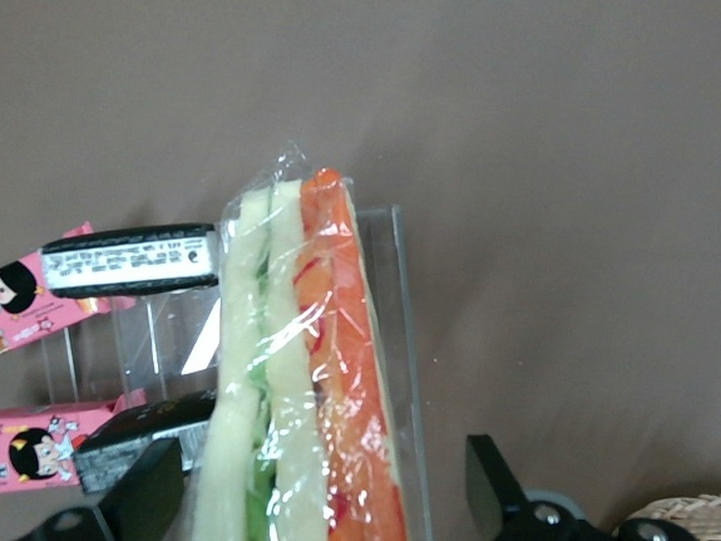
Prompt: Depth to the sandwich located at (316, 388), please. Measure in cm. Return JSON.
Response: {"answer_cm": 14}

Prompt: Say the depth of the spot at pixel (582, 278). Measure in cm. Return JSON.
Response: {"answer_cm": 36}

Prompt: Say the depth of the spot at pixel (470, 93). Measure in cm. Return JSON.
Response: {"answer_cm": 35}

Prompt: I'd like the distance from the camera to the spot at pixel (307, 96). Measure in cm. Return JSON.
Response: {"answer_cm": 35}

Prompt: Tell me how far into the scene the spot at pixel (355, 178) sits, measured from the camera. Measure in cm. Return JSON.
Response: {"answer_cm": 35}

